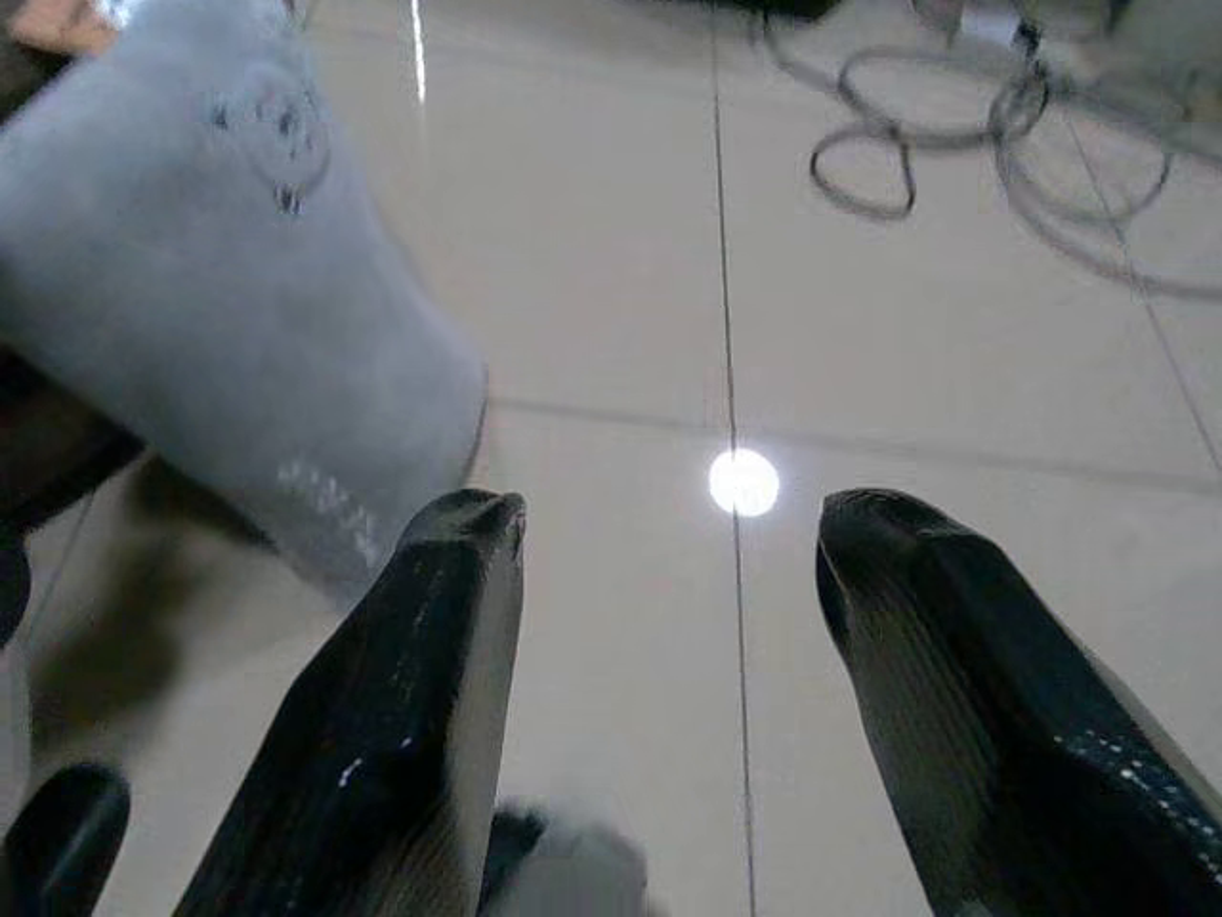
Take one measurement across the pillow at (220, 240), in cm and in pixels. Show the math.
Real size ≈ 37.3 cm
Opposite edges: (49, 86), (466, 462)
Apparent size = √((466 - 49)² + (462 - 86)²) = 561 px
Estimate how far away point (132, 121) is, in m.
0.395
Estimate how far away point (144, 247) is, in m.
0.402
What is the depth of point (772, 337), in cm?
85.1
